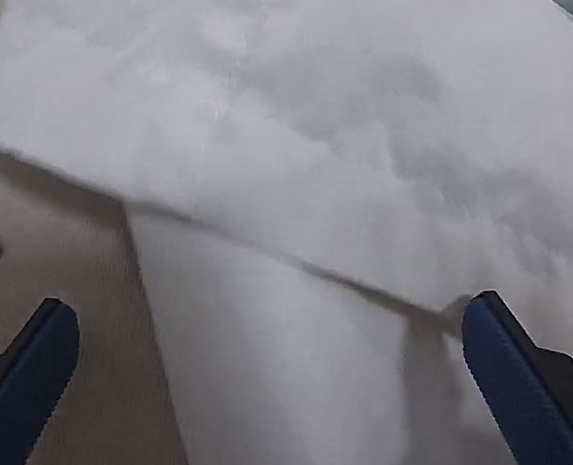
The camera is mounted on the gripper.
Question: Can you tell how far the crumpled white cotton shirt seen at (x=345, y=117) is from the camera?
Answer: 9.8 centimetres

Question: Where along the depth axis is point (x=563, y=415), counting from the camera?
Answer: 7.1 centimetres

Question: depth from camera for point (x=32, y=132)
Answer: 9.5 centimetres

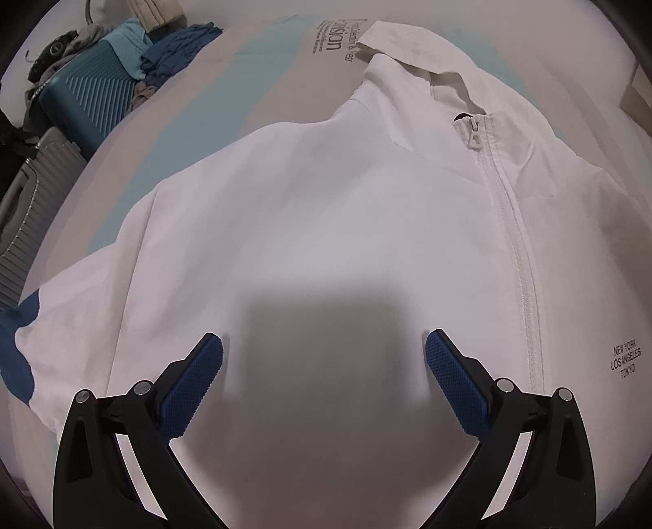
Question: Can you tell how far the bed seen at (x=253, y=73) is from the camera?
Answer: 29.1 centimetres

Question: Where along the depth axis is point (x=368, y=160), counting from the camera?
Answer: 15.3 centimetres

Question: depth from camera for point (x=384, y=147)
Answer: 15.7 centimetres

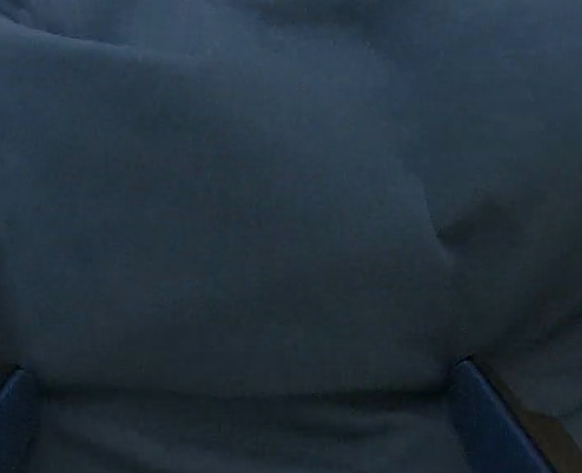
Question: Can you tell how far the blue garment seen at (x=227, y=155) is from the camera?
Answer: 9.6 centimetres

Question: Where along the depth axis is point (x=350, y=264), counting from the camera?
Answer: 9.9 centimetres

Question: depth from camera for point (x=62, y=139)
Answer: 9.4 centimetres

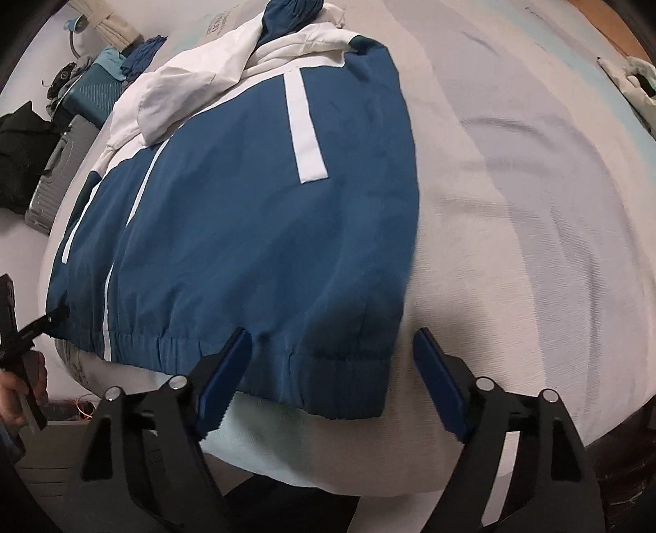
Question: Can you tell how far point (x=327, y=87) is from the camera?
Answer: 17.8 centimetres

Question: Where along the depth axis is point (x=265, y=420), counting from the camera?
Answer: 13.1 centimetres

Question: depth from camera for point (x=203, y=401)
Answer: 6.4 centimetres

